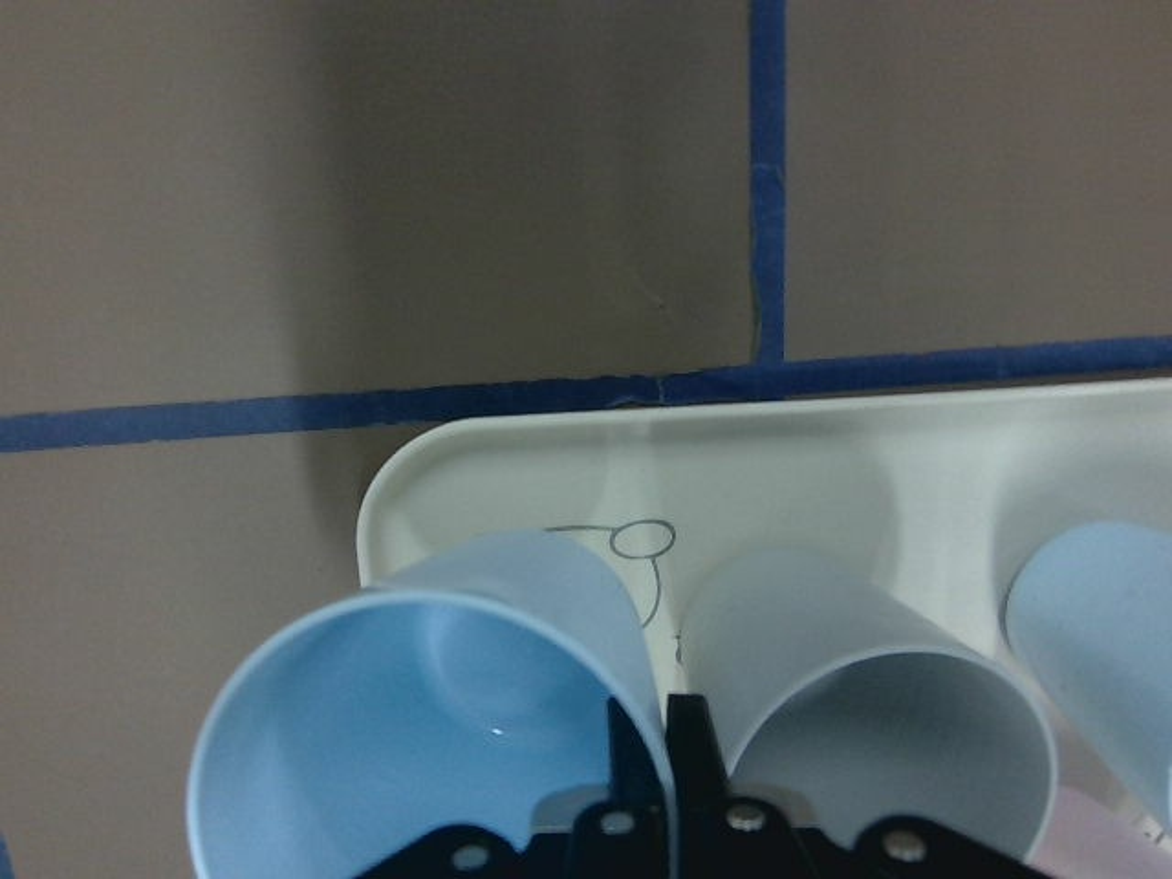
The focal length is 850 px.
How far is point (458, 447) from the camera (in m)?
0.23
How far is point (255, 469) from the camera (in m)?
0.23
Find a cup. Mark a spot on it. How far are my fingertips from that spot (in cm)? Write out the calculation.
Where the fingertips would meet: at (656, 747), depth ≈ 16.0 cm
Cup: at (852, 713), depth ≈ 23.3 cm
Forward = object depth - fingertip depth = 23.3 - 16.0 = 7.3 cm
Right of the fingertips ≈ 5.9 cm
Down from the fingertips ≈ 1.7 cm
Straight-line distance = √(forward² + right² + down²) = √(7.3² + 5.9² + 1.7²) = 9.5 cm
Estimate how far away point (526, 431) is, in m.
0.23
